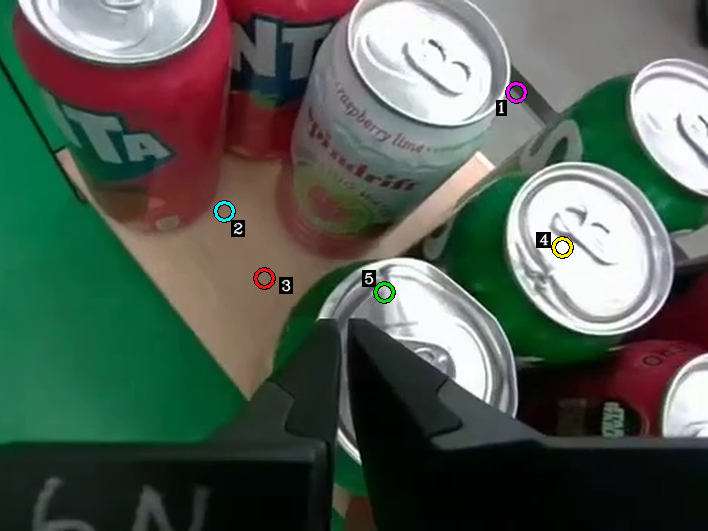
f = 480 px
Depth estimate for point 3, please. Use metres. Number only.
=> 0.240
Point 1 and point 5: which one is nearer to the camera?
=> point 5
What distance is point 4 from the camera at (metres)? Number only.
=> 0.144
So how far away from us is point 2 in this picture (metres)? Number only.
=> 0.243
